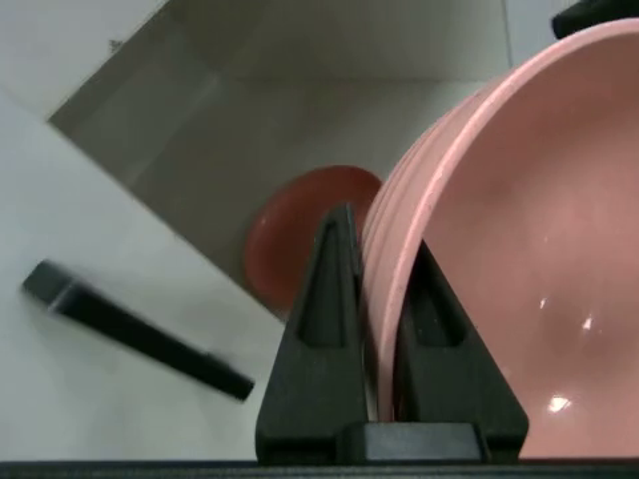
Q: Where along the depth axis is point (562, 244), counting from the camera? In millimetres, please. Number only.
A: 156
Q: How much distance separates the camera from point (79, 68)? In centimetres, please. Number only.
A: 13.3
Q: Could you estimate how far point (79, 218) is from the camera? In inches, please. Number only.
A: 5.3
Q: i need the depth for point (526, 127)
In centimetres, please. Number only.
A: 12.6
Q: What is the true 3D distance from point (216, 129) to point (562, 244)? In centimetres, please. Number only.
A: 58.1
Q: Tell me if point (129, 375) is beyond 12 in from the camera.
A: nope
